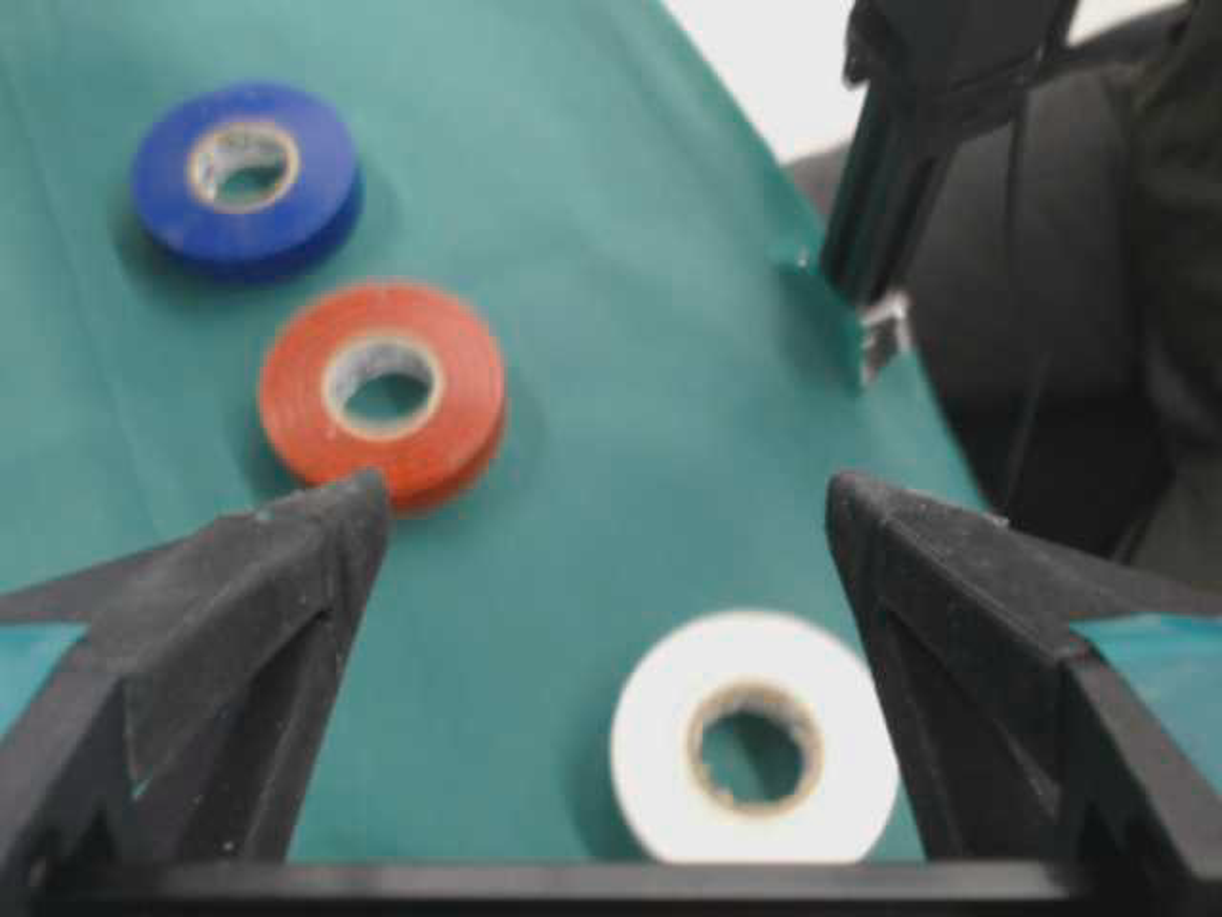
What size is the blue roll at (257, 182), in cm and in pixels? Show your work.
Actual span ≈ 7.8 cm
Edges: (132, 182), (359, 182)
Span in pixels = 359 - 132 = 227 px
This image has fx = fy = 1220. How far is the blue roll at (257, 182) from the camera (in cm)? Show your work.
Distance from the camera = focal length × actual span / span in pixels = 1220 × 7.8 / 227 = 41.9 cm
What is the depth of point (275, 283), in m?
0.419
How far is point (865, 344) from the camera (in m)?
0.392
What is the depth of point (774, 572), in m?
0.372
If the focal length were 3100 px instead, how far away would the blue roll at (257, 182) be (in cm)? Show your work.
Distance from the camera = focal length × actual span / span in pixels = 3100 × 7.8 / 227 = 106.5 cm
